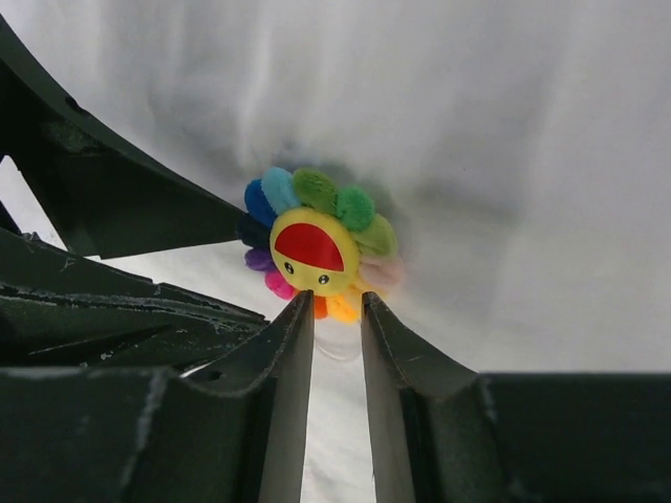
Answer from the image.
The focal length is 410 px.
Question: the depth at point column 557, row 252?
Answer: It's about 14.2 cm away.

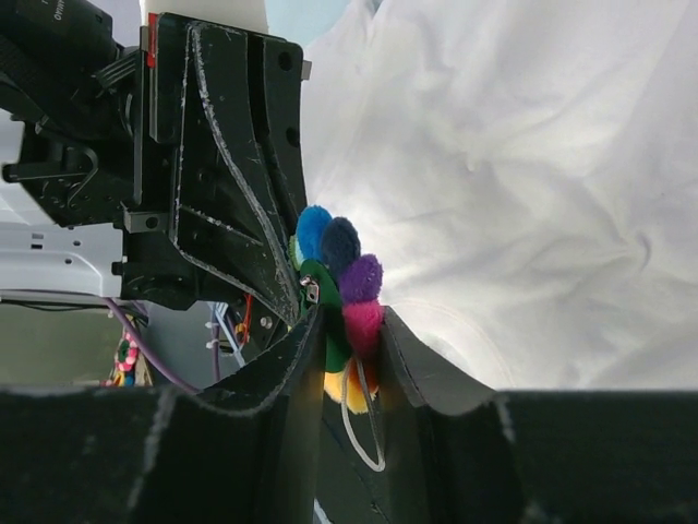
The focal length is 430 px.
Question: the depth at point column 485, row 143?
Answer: It's about 30.0 cm away.

